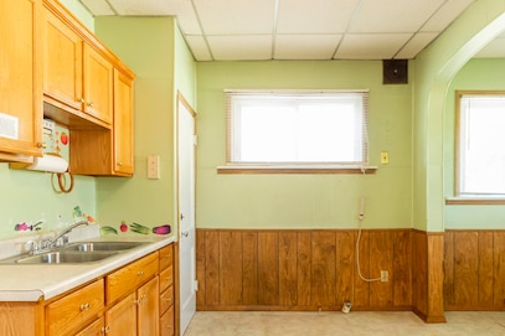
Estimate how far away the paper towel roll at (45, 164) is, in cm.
203.1
